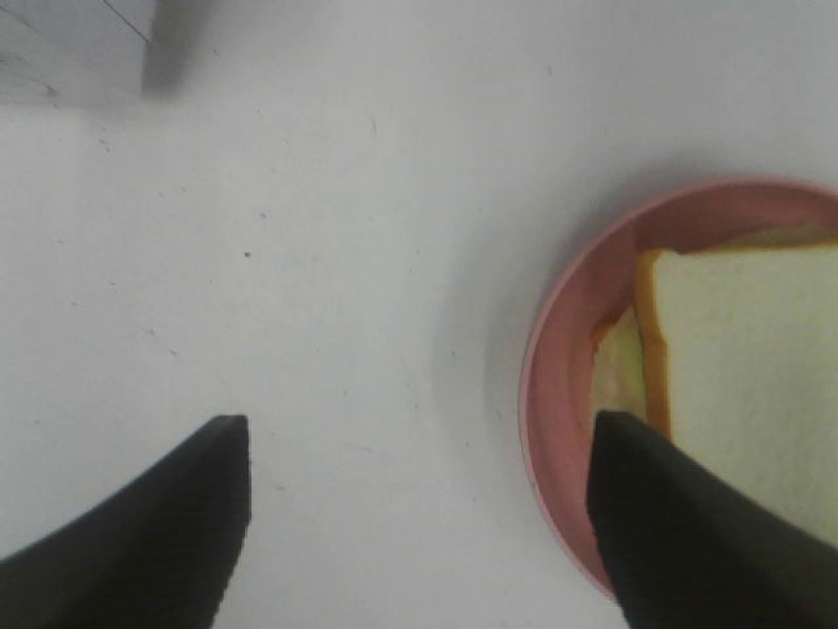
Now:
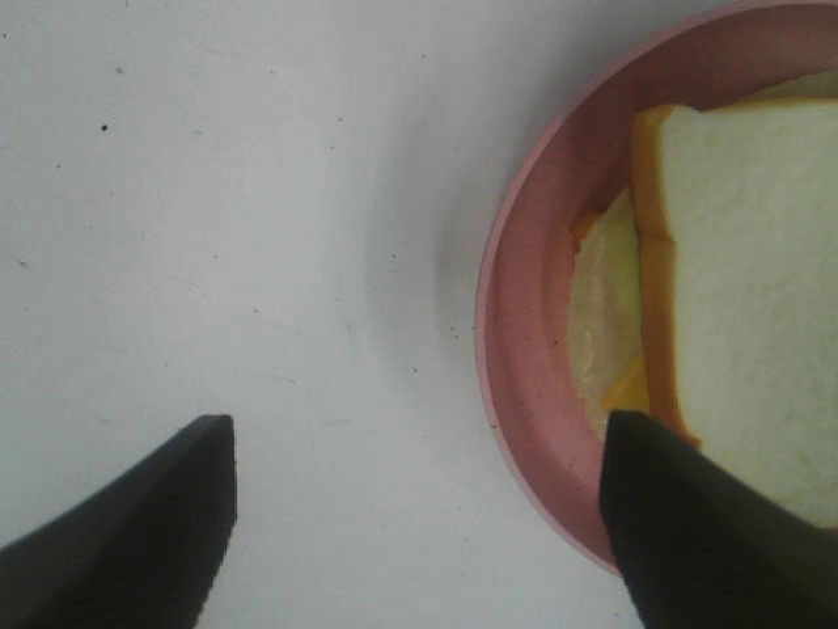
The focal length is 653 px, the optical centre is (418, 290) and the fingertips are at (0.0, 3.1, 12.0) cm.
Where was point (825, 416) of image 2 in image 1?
[788, 477]
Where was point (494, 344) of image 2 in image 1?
[532, 423]
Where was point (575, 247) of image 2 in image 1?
[594, 348]
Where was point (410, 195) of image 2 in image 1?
[467, 309]
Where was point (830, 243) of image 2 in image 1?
[781, 348]
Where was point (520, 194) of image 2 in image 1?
[554, 308]
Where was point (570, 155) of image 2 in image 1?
[589, 282]
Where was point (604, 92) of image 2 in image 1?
[613, 238]
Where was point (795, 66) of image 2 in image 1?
[752, 224]
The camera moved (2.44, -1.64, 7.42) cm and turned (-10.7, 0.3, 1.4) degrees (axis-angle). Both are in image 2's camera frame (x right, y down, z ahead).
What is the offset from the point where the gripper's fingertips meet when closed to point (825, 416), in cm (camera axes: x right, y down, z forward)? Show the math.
Match in image 1: (788, 477)
Lens distortion: small
Without the rotation = (788, 477) rotated by (10.7, -0.3, -1.4) degrees = (774, 341)
Shift in y = 341 - 416 = -75 px
Pixels from centre = 341 - 290 = 51 px
Depth = (focal length × move down - pixels from centre × move ahead) / shift = (653 × (-1.64) - 51 × 7.42) / (-75) = (-1070.92 - 378.42) / (-75) = -1449.34 / (-75) = 19.3 cm
Right of the camera = (x - centre x) × depth / focal length = (825 - 418) × 19.3 / 653 = 12.0 cm
Down from the camera = (y - centre y) × depth / focal length = (416 - 290) × 19.3 / 653 = 3.7 cm
From the fingertips = (right, down, depth) - fingertips = (12.0, 3.7, 19.3) - (0.0, 3.1, 12.0) = (12.0, 0.6, 7.3) cm
Would the fingertips close on that exact spot? no
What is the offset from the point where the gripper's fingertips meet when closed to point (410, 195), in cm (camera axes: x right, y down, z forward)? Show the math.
Match in image 1: (467, 309)
Lens distortion: small
Without the rotation = (467, 309) rotated by (10.7, -0.3, -1.4) degrees = (463, 185)
Shift in x = 463 - 410 = 53 px
Pixels from centre = 463 - 418 = 45 px
Depth = (focal length × move right - pixels from centre × move ahead) / shift = (653 × 2.44 - 45 × 7.42) / 53 = (1593.32 - 333.9) / 53 = 1259.42 / 53 = 23.8 cm
Right of the camera = (x - centre x) × depth / focal length = (410 - 418) × 23.8 / 653 = -0.3 cm
Down from the camera = (y - centre y) × depth / focal length = (195 - 290) × 23.8 / 653 = -3.5 cm
From the fingertips = (right, down, depth) - fingertips = (-0.3, -3.5, 23.8) - (0.0, 3.1, 12.0) = (-0.3, -6.6, 11.8) cm
Would the fingertips close on that exact spot? no
